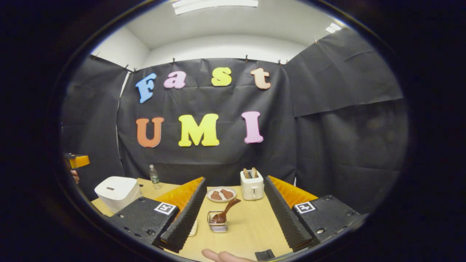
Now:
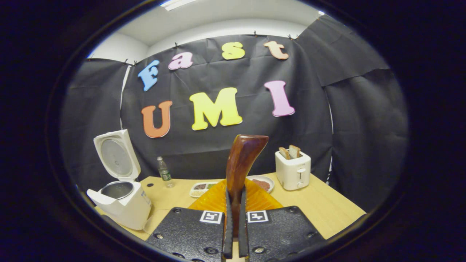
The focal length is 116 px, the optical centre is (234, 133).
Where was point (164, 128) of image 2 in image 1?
[154, 140]
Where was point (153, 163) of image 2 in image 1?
[143, 167]
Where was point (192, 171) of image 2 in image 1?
[174, 178]
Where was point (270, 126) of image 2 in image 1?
[241, 150]
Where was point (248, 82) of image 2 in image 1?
[229, 110]
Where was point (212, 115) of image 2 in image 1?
[195, 136]
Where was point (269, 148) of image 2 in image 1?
[239, 167]
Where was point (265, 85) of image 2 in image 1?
[242, 115]
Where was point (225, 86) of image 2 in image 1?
[209, 112]
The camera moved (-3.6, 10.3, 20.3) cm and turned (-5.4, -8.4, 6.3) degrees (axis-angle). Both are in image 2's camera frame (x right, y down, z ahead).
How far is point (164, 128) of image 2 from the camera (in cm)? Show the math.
Match in image 1: (154, 140)
Lens distortion: too large to triangulate
Depth: about 76.9 cm
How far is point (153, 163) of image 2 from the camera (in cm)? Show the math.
Match in image 1: (143, 167)
Lens distortion: too large to triangulate
Depth: about 75.0 cm
